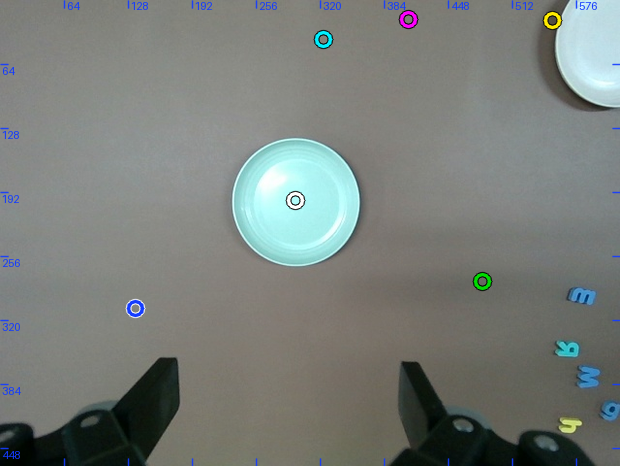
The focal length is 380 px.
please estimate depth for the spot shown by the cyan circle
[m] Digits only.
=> 0.583
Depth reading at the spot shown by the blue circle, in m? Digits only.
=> 0.638
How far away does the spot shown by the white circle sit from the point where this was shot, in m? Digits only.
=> 0.608
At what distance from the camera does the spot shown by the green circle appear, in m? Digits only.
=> 0.630
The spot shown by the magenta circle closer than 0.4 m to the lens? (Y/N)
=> N.
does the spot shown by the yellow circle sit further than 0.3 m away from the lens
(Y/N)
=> Y.
